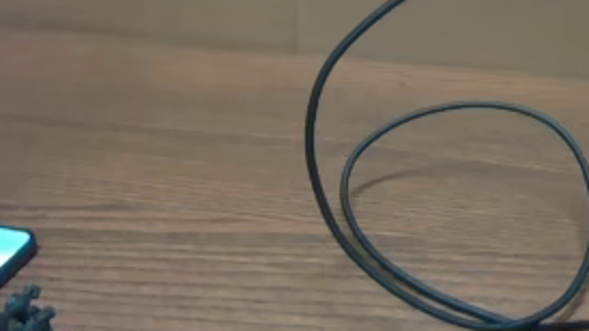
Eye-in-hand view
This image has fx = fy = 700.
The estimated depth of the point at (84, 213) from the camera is 44.6 centimetres.
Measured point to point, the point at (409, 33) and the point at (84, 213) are 31.2 centimetres apart.
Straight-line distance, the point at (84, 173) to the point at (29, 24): 29.6 centimetres.
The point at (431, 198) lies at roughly 43.9 centimetres from the camera.
